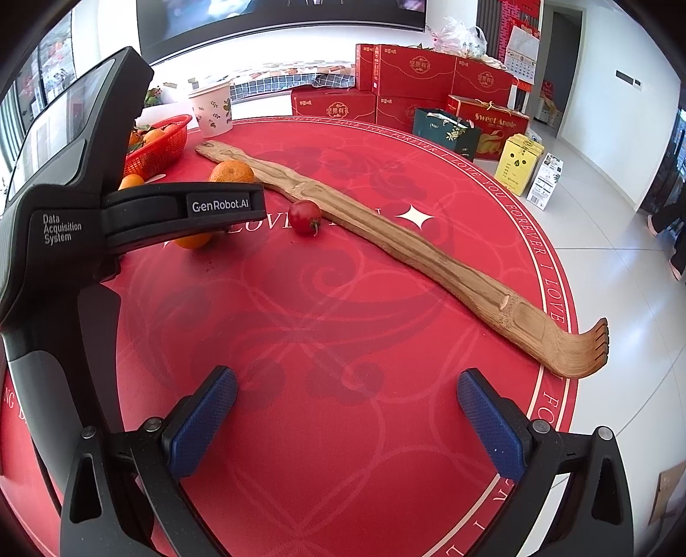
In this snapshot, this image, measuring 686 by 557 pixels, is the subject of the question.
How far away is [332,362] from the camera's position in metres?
0.117

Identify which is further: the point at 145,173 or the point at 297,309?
the point at 145,173

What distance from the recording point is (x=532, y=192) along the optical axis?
3.078 ft

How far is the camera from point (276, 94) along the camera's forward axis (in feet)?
3.682

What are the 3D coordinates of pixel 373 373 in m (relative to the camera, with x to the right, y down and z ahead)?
(0.012, 0.036, 0.114)

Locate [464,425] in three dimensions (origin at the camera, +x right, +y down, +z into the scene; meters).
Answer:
(0.052, 0.058, 0.098)

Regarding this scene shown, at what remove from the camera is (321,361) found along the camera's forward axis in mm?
117

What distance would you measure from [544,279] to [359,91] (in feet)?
4.594

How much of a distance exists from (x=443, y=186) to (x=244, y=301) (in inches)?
7.36

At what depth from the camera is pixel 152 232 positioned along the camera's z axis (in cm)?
6.7

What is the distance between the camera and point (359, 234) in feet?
0.538

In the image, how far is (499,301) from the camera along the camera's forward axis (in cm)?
12.5

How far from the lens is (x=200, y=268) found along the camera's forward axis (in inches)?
5.99

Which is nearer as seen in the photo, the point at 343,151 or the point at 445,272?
the point at 445,272

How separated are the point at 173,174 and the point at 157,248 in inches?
5.81

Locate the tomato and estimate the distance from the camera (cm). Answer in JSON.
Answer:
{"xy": [305, 217], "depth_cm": 15.6}

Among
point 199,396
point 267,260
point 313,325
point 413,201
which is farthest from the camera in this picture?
point 413,201

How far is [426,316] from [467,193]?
0.142m
